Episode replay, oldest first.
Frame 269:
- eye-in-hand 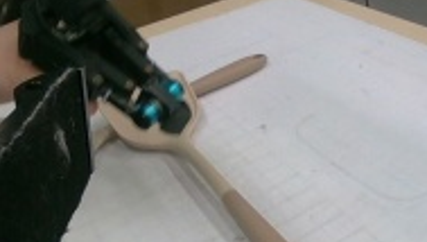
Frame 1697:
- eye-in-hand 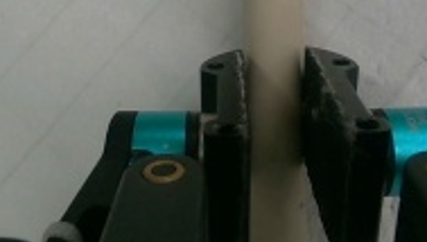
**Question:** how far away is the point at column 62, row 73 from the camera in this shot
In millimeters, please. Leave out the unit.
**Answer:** 124

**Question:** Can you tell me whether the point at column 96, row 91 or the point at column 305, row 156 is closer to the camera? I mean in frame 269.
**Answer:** point at column 96, row 91

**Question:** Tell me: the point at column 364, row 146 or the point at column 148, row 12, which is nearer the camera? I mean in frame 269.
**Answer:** point at column 364, row 146

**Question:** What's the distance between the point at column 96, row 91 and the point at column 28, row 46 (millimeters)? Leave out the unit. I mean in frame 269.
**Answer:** 56

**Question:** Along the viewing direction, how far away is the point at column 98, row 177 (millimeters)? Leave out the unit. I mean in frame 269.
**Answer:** 467

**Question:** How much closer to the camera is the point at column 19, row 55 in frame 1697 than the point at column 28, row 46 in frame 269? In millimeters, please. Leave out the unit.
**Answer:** 206

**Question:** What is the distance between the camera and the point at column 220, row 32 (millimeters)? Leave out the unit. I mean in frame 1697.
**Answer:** 120

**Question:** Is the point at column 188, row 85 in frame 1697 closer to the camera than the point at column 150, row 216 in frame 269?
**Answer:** Yes.

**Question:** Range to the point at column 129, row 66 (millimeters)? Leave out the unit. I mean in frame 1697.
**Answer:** 121

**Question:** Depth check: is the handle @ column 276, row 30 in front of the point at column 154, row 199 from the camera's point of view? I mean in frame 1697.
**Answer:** No.

